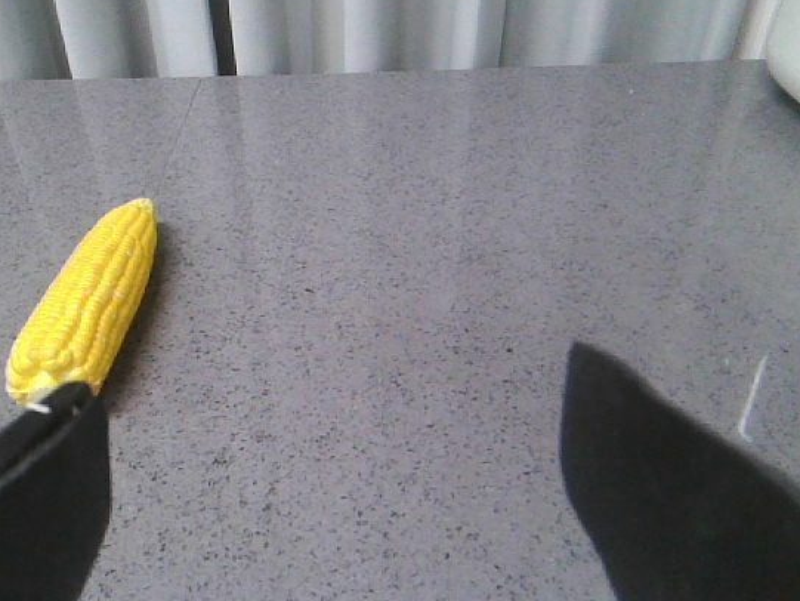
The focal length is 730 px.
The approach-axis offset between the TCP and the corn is 0.219 m.
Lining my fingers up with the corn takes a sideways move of 0.129 m to the left.
